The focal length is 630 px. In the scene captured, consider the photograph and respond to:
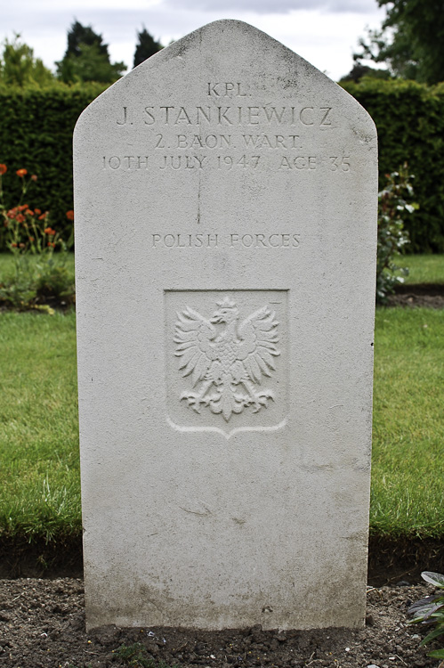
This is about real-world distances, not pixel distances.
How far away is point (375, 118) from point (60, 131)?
5449 mm

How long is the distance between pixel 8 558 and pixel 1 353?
9.11ft

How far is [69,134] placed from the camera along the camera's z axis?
11078 mm

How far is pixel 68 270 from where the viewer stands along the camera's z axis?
7965mm

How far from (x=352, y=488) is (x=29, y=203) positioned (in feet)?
32.4

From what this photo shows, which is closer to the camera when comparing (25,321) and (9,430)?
(9,430)

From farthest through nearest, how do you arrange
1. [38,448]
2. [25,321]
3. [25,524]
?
[25,321] → [38,448] → [25,524]

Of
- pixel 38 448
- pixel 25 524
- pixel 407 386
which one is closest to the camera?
pixel 25 524

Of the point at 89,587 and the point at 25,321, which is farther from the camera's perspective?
the point at 25,321

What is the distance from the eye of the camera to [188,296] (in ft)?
7.48

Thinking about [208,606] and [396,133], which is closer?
[208,606]

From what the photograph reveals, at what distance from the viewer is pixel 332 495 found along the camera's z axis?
239cm

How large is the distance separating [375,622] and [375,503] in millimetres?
625

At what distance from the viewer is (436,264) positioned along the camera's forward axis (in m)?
9.62

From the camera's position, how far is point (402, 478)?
329 centimetres

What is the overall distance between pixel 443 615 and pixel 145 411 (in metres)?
1.29

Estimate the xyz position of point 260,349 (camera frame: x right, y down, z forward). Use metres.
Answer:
(0.14, 0.06, 2.33)

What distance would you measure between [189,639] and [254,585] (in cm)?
32

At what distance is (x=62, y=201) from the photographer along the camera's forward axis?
11.1m

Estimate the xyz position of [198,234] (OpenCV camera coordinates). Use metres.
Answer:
(-0.08, -0.35, 2.21)

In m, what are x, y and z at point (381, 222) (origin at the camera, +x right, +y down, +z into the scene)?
(1.80, -1.26, 7.16)

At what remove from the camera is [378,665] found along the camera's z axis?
89.0 inches

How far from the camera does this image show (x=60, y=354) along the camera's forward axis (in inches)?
212
